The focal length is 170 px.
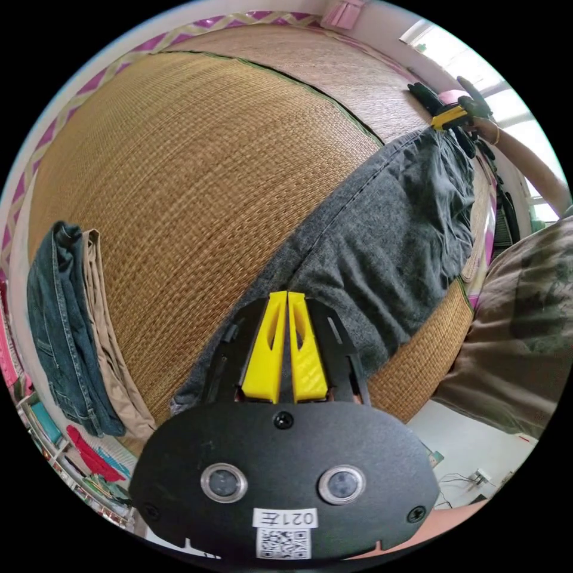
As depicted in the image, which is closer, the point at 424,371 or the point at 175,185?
the point at 175,185

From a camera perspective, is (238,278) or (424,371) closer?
(238,278)

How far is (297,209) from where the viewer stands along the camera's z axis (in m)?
0.239

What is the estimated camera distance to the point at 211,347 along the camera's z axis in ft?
0.736

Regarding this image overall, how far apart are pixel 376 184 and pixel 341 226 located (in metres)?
0.135

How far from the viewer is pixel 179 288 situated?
0.720 feet

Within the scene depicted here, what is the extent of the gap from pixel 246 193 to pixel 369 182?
224 mm

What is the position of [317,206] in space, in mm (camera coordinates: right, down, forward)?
(46, -133, 242)

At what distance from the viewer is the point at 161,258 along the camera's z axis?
211 millimetres

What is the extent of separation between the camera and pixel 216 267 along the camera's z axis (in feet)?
0.745

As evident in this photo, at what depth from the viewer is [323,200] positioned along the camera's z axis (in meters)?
0.243

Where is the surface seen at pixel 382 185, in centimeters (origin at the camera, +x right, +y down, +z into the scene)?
(18.7, -20.9, 26.3)

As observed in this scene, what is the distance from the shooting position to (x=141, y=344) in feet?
0.699

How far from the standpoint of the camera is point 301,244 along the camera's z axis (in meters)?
0.240

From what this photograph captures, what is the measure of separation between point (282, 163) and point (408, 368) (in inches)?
18.88

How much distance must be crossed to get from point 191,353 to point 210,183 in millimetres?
265

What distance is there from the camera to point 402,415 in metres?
0.312

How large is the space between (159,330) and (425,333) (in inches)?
20.76

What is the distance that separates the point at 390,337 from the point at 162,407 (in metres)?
0.462

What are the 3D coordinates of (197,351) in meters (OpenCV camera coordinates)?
(-0.137, 0.092, 0.228)
